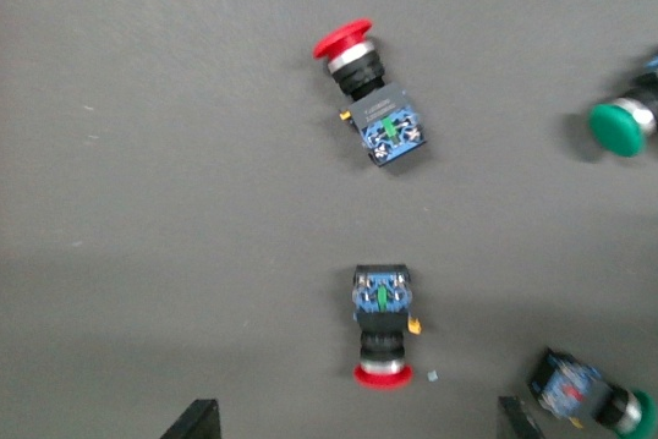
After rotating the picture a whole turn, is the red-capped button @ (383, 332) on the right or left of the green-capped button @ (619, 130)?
left
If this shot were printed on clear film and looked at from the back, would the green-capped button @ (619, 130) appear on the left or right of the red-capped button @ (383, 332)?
left
